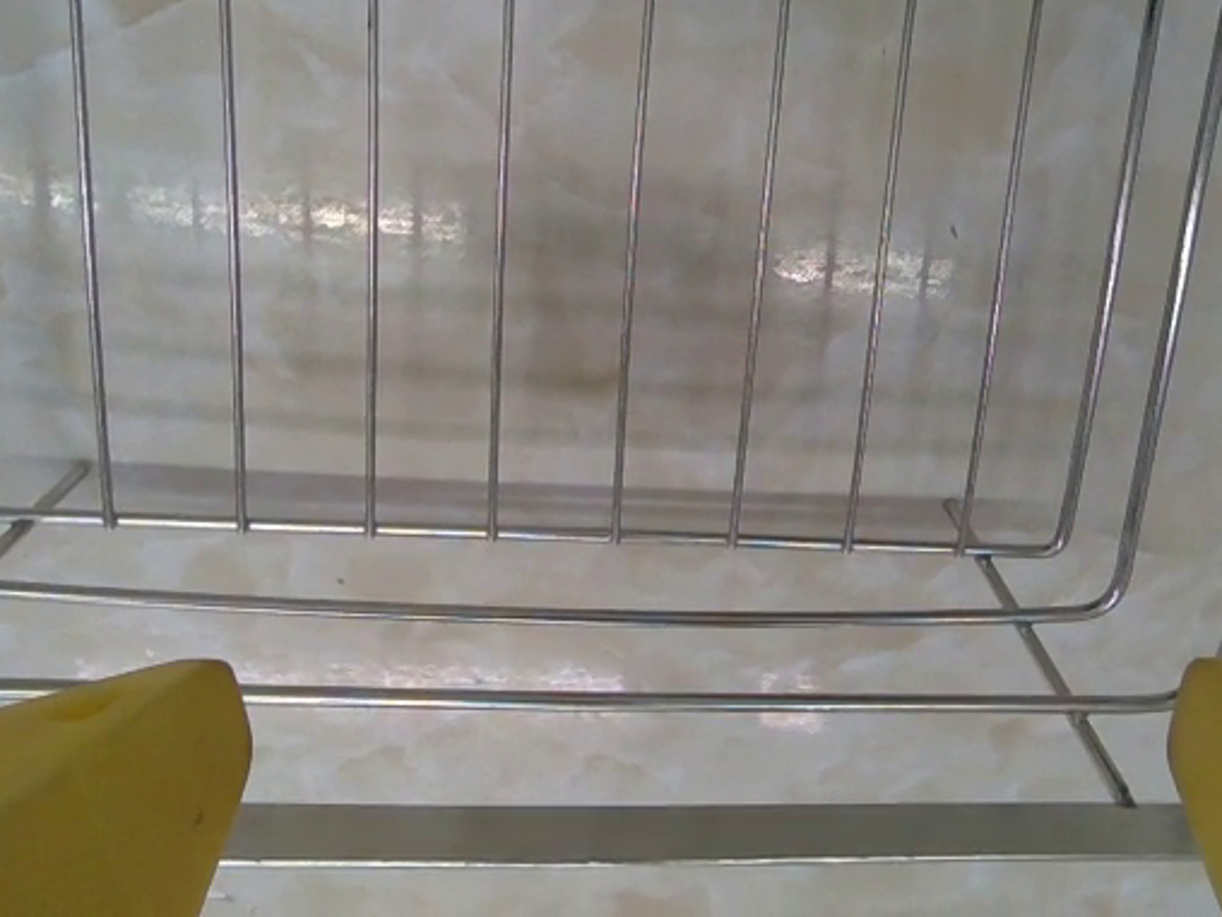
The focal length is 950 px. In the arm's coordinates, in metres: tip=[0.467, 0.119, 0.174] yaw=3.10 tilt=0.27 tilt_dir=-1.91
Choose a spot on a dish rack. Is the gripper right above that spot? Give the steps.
Dish rack: at (275, 833)
Spot straight below the gripper: (656, 362)
Gap right in the image ≈ -0.066 m
Gap up in the image ≈ -0.055 m
Image right, in the arm's axes = (cos(yaw), sin(yaw)) = (cos(3.10), sin(3.10)) = (-0.999, 0.042)
Image up, in the arm's axes = (-sin(yaw), cos(yaw)) = (-0.042, -0.999)
Move = gap right × image right + gap up × image up = -0.066 × (-0.999, 0.042) + (-0.055) × (-0.042, -0.999) = (0.068, 0.052) m
New position = tip + move = (0.467, 0.119) + (0.068, 0.052) = (0.535, 0.171) m
Length of the move = √(0.068² + 0.052²) = 0.086 m
Lined up (within 0.02 m)? 0.086 ≥ 0.02, so no
